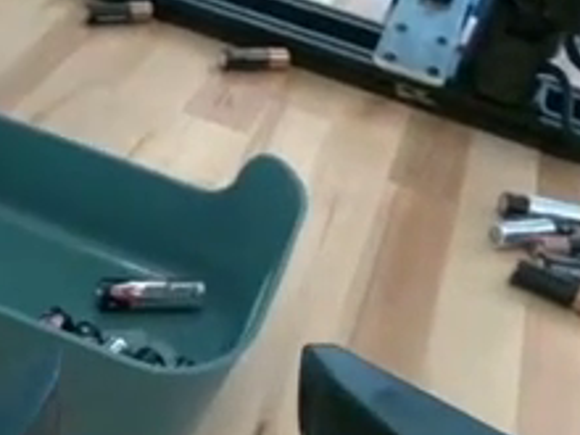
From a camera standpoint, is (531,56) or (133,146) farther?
(531,56)

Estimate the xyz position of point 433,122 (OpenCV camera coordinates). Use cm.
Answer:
(9.2, -6.3, 60.6)

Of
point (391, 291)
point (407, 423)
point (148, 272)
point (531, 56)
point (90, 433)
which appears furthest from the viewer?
point (531, 56)

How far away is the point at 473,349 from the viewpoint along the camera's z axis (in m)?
0.44

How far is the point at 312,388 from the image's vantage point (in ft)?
0.33

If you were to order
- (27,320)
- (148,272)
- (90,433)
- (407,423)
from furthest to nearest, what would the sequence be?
(148,272) → (90,433) → (27,320) → (407,423)

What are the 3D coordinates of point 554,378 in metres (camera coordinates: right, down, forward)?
(0.122, 0.077, 0.437)

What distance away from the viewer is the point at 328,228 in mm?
481

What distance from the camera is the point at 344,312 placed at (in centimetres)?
43.2

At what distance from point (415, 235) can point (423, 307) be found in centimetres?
5.9

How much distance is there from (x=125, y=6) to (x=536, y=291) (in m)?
0.34

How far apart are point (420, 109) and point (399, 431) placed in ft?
1.79

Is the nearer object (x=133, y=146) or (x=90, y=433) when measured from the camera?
(x=90, y=433)

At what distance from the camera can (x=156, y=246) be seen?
1.330 ft

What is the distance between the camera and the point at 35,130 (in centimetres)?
39.1

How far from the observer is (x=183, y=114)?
0.53 m

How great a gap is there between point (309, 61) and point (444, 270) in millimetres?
206

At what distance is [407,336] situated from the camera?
1.414 feet

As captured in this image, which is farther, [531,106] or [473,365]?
[531,106]

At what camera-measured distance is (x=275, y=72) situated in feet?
1.98

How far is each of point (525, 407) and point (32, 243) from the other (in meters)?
0.24

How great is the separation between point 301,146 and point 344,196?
49 millimetres

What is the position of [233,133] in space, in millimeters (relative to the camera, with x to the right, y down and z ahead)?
(-37, -52, 531)
